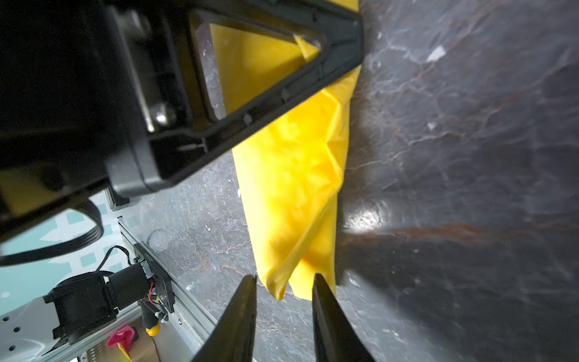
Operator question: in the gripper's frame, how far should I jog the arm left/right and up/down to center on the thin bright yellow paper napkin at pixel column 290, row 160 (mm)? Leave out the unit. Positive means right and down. [4, -50]
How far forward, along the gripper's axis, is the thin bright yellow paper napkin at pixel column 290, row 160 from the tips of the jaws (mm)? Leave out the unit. 26
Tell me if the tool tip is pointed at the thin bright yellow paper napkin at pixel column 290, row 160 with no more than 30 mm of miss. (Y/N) N
